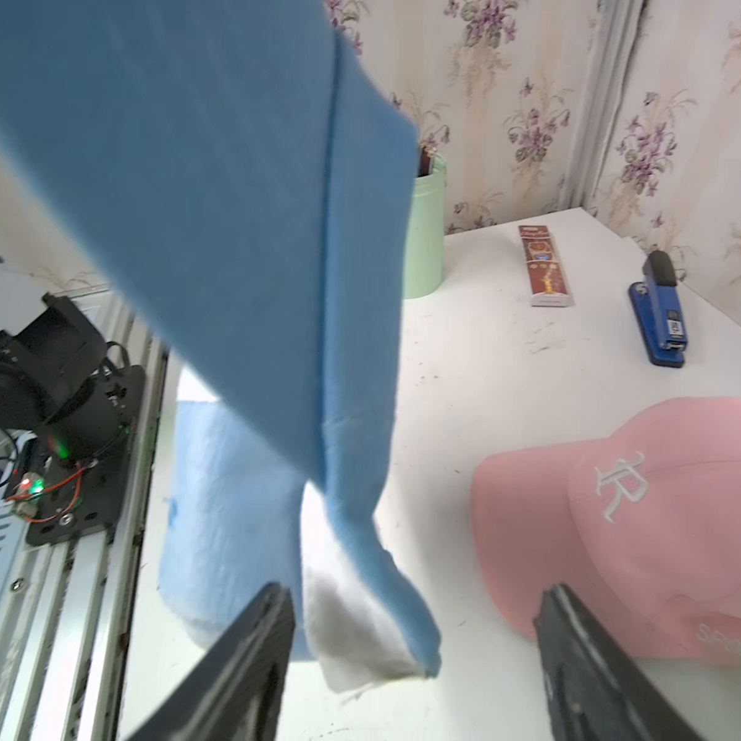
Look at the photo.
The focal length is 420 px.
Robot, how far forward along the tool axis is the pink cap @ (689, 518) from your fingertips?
About 13.6 centimetres.
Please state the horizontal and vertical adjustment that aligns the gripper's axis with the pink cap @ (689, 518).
Right 17.7 centimetres / down 11.0 centimetres.
